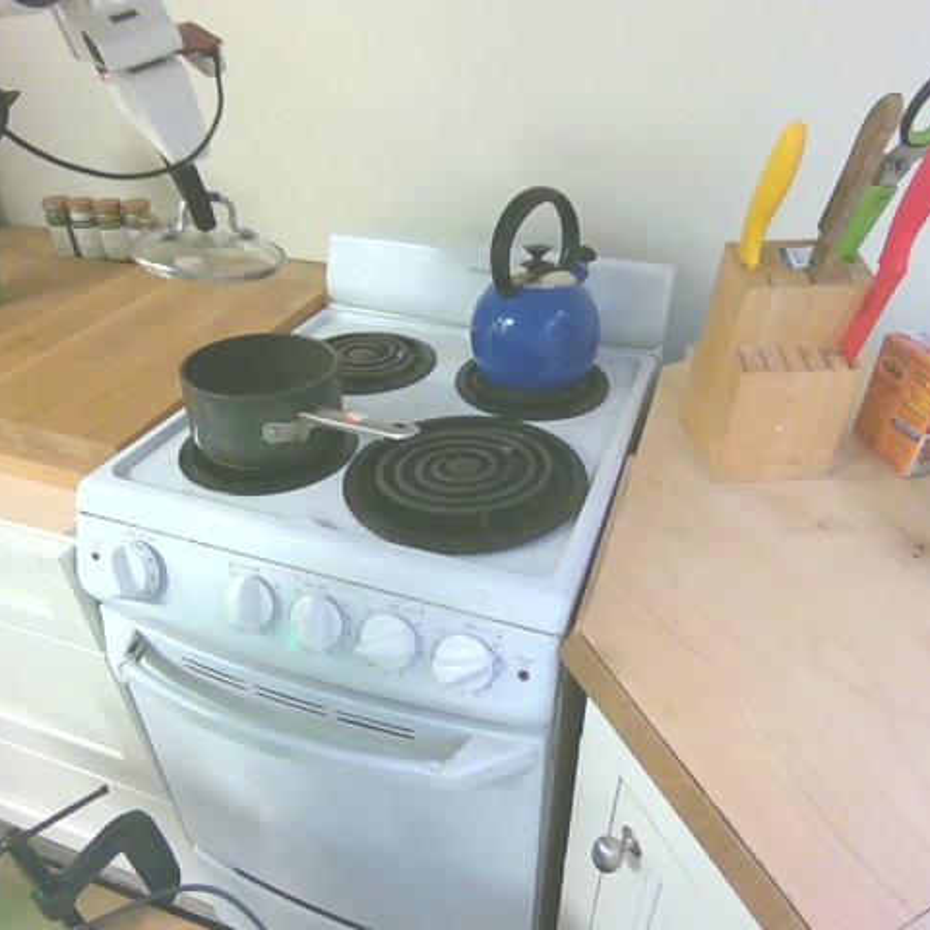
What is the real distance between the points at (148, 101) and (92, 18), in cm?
7.3
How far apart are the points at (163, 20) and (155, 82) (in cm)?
4.5
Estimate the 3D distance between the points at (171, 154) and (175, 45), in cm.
7.9
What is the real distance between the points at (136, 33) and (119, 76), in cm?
3.5
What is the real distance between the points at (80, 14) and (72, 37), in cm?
2.3
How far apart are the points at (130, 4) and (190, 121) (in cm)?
9.3
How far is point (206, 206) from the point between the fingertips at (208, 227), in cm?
2.8
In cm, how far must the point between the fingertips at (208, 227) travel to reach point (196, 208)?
2.9
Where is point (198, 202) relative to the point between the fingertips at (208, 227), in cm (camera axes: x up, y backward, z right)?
1.5, 3.0, 0.1
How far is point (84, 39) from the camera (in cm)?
58.7
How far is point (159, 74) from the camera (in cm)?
58.6
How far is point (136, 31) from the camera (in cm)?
57.0
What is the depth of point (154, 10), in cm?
58.3
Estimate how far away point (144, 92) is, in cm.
58.4
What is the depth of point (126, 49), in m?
0.57
